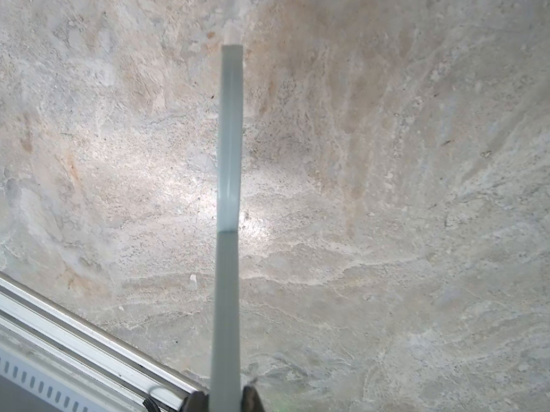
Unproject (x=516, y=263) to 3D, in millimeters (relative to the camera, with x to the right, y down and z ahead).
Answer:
(152, 35, 262)

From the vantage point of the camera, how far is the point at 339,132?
0.788 feet

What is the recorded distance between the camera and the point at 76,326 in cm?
32.1

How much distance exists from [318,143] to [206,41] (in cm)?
9.6

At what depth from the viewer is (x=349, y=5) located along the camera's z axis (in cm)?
21.5

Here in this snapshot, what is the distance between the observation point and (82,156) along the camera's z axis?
0.855 ft

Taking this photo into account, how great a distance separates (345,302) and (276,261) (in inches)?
2.36

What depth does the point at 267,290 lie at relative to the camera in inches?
11.32

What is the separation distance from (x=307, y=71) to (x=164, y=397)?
306mm

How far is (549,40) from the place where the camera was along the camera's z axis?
8.51 inches

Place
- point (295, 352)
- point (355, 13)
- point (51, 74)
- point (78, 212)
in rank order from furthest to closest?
point (295, 352) → point (78, 212) → point (51, 74) → point (355, 13)

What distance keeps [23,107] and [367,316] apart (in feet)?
1.00

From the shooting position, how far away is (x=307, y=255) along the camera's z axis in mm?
274

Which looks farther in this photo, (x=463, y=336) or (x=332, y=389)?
(x=332, y=389)

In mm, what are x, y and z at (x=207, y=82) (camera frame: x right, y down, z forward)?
(-47, -77, 235)

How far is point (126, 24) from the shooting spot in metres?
0.23

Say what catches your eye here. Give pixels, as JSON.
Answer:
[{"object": "brush", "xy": [230, 172]}]

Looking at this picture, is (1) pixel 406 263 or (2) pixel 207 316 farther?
(2) pixel 207 316
